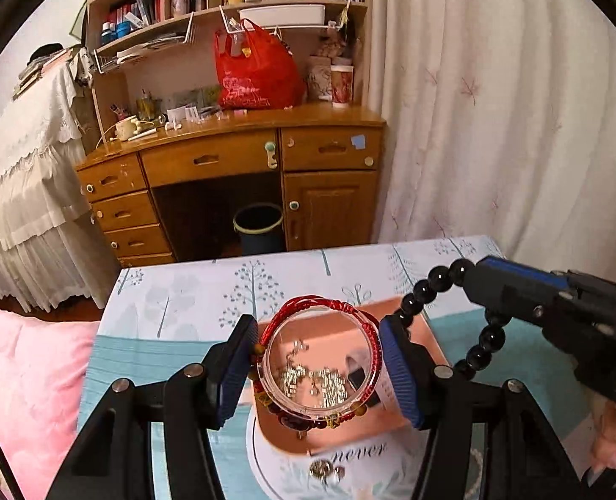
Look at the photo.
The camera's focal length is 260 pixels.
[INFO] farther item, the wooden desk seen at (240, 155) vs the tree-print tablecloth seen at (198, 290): the wooden desk
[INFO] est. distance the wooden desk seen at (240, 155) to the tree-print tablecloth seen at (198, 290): 58.0 cm
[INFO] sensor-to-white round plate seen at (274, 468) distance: 17.2 cm
